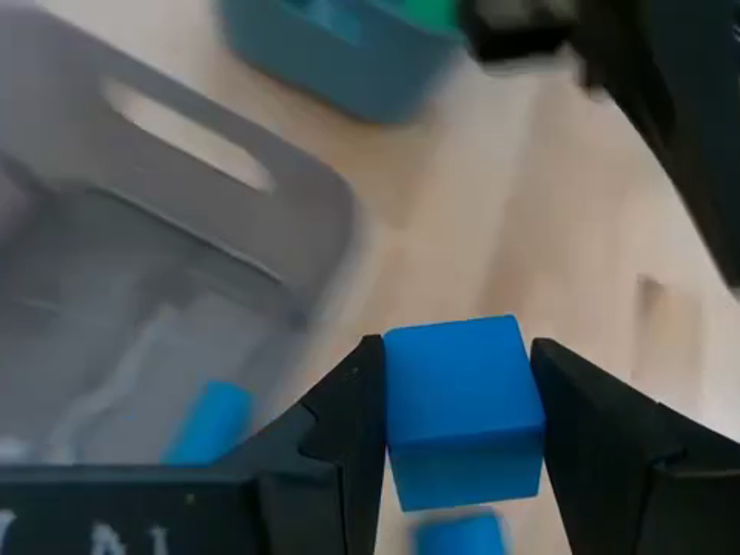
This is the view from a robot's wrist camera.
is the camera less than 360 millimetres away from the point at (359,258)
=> yes
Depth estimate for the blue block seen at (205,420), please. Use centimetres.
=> 16.7
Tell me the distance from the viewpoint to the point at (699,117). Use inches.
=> 3.9
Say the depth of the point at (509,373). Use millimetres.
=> 94
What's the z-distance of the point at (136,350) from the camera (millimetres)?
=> 202
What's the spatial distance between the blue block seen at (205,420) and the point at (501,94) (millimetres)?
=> 258
